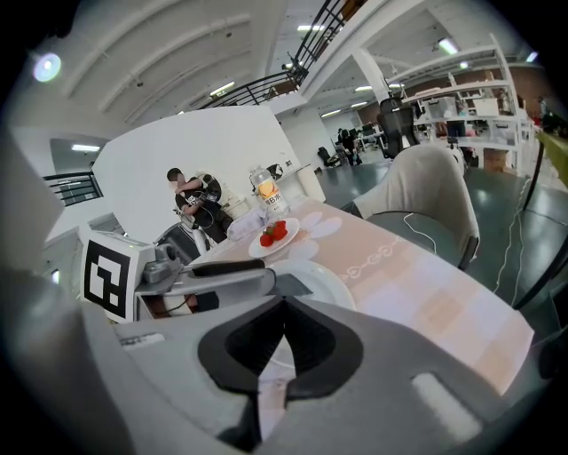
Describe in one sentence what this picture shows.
A fisheye view past a gripper shows a table with a checked cloth, a plate of red items and a bottle, with a chair, shelves and a person in a large indoor room behind it.
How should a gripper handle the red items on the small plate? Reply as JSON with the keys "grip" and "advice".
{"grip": "gentle", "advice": "Close slowly around one red item at a time and lift it straight up without squeezing hard or tipping the plate."}
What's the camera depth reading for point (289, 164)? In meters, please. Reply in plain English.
Point (289, 164) has a depth from the camera of 2.010 metres.
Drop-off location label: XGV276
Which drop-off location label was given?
XGV276
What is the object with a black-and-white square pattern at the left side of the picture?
It is a white box-like block with a printed black-and-white marker on its face.
